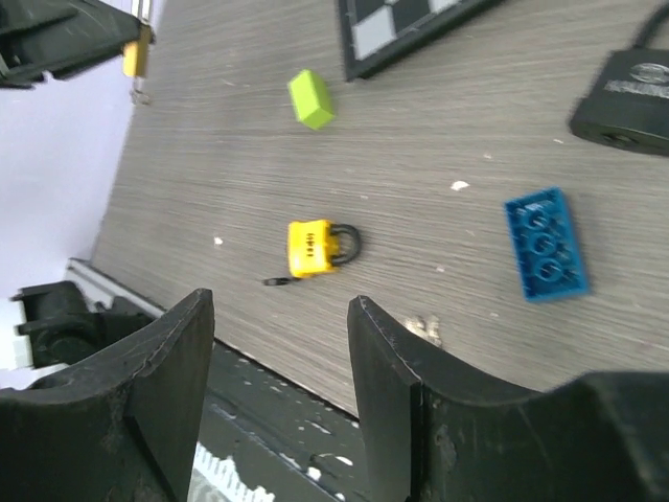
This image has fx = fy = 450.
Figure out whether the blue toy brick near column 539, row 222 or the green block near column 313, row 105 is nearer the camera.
The blue toy brick.
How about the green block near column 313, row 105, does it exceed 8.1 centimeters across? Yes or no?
No.
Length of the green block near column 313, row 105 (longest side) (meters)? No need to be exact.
Roughly 0.06 meters.
